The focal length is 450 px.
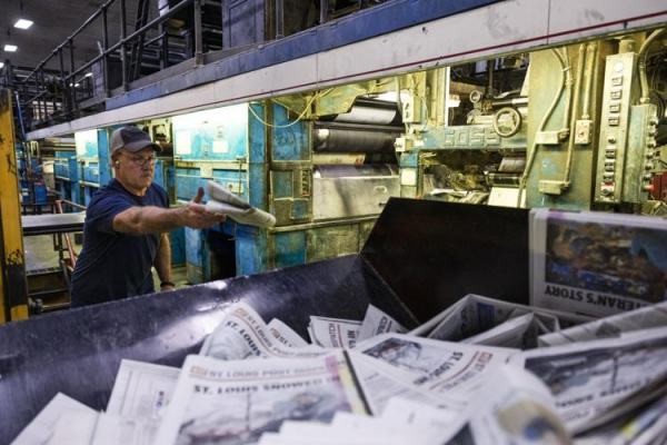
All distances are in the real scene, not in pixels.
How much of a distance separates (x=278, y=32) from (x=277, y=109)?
872 millimetres

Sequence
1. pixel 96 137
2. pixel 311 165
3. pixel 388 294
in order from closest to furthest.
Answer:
pixel 388 294 < pixel 311 165 < pixel 96 137

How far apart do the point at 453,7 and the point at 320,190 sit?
2.70 m

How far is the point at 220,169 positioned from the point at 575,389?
3.81 metres

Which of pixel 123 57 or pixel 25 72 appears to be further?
pixel 25 72

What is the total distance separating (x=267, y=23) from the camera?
3.48m

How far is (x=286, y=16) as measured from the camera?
3.46 metres

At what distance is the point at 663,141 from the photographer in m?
3.63

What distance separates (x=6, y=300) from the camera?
2.06 metres

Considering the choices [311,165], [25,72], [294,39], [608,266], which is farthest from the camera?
[25,72]

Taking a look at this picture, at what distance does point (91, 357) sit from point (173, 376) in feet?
0.68

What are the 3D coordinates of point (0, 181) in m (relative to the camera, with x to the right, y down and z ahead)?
(-1.49, -0.18, 2.01)

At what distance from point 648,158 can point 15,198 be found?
3.04m

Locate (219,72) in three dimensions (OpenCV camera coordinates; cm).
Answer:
(-87, -114, 340)

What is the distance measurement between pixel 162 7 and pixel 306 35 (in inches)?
136

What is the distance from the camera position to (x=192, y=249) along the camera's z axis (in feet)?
15.6

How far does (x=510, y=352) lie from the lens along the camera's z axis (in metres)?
0.98

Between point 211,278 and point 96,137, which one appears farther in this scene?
point 96,137

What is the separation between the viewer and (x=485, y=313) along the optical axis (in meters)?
1.23

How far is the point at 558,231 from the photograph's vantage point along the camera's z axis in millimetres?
1157

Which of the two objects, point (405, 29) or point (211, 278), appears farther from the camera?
point (211, 278)

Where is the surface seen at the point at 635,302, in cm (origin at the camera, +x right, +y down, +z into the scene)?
(70, 18, 104)

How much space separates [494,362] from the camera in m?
0.95
